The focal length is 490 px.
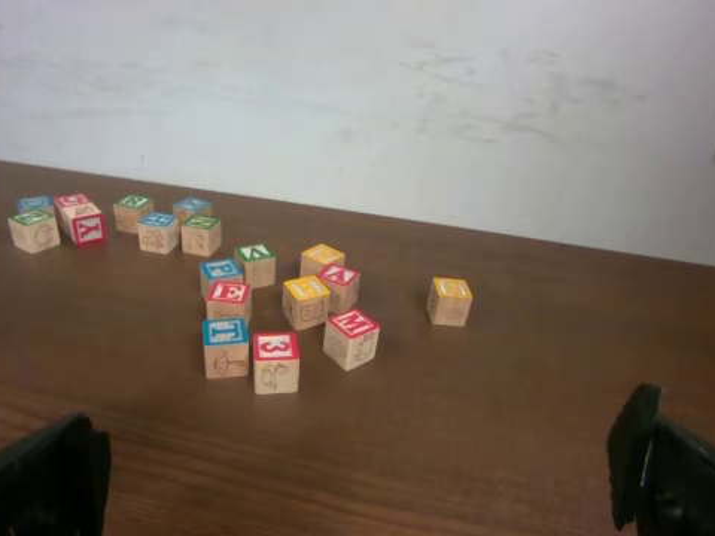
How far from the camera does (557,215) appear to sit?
60.8cm

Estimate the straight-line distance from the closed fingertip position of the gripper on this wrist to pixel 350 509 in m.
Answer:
0.20

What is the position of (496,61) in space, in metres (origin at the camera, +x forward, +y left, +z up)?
(0.530, -0.151, 0.225)

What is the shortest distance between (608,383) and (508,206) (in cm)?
27.5

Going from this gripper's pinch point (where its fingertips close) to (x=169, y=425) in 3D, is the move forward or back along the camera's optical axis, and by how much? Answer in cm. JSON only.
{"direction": "forward", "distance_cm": 20.4}

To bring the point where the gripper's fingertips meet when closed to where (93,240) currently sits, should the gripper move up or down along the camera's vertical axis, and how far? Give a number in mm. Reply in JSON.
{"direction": "up", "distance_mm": 63}

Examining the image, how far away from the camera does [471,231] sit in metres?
0.62

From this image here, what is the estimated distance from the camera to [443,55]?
1.749ft

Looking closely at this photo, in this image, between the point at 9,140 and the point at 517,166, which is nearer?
the point at 517,166

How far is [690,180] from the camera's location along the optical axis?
57.1 cm

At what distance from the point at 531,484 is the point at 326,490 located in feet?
0.41

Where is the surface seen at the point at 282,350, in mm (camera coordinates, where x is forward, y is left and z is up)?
(330, 52, -57)

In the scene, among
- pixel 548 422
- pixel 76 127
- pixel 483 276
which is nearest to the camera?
pixel 548 422

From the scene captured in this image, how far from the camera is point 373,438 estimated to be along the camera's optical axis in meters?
0.31

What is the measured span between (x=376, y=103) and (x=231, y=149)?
193 millimetres

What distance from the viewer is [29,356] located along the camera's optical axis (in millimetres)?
334

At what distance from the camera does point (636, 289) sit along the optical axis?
53.9 cm

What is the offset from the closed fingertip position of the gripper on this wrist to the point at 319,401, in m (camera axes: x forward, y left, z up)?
(0.238, 0.022, -0.057)

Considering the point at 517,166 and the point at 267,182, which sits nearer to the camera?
the point at 517,166

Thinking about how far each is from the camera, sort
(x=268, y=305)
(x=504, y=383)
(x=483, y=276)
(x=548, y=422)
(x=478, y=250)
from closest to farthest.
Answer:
(x=548, y=422), (x=504, y=383), (x=268, y=305), (x=483, y=276), (x=478, y=250)

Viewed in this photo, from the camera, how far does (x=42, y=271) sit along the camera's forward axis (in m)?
0.43

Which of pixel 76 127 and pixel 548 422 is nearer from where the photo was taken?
pixel 548 422

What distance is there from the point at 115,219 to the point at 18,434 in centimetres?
27.8

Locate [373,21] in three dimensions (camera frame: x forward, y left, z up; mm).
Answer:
(524, -17, 268)

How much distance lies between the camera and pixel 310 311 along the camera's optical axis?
396mm

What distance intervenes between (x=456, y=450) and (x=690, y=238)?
0.48m

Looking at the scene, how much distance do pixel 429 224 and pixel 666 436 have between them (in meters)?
0.55
